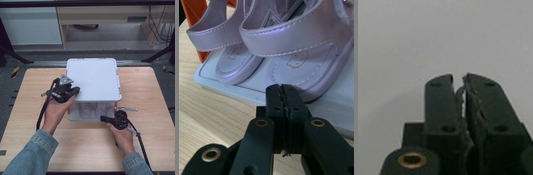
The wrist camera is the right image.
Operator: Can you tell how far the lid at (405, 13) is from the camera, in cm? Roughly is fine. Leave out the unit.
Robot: 15
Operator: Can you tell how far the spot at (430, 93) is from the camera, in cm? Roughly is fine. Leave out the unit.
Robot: 9
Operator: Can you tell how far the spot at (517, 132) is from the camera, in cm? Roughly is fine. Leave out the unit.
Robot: 8
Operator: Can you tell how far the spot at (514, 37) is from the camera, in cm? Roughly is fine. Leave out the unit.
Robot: 14
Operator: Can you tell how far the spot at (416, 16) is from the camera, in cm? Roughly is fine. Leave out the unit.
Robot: 15
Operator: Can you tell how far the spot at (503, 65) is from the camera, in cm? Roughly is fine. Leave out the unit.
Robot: 12
